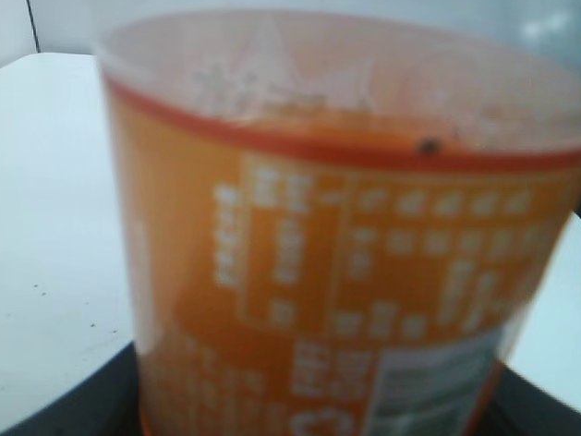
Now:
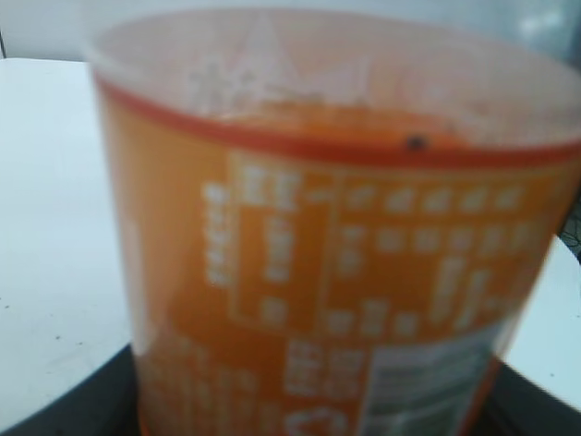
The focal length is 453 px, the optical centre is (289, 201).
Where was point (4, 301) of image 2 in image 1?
[40, 288]
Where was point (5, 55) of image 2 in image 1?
[39, 50]
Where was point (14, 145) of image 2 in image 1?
[50, 138]
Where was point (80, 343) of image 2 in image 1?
[114, 331]
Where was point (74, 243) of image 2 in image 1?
[107, 234]
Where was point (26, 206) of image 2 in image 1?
[61, 197]
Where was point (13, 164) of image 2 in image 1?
[49, 156]
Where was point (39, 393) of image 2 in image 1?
[74, 379]
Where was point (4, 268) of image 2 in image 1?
[40, 256]
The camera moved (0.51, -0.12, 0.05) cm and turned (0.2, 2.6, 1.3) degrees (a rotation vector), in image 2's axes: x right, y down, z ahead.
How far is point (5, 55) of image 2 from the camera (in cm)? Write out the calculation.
Match in image 1: (39, 50)
Lens distortion: small
Without the rotation = (39, 50) rotated by (-0.2, -2.6, -1.3) degrees = (8, 54)
Disparity in x = 8 - 5 = 3 px, too small to triangulate
Depth ≈ 59.1 cm
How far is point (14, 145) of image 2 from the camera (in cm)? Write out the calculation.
Match in image 1: (50, 138)
Lens distortion: small
Without the rotation = (50, 138) rotated by (-0.2, -2.6, -1.3) degrees = (22, 144)
Disparity in x = 22 - 14 = 8 px, too small to triangulate
Depth ≈ 37.4 cm
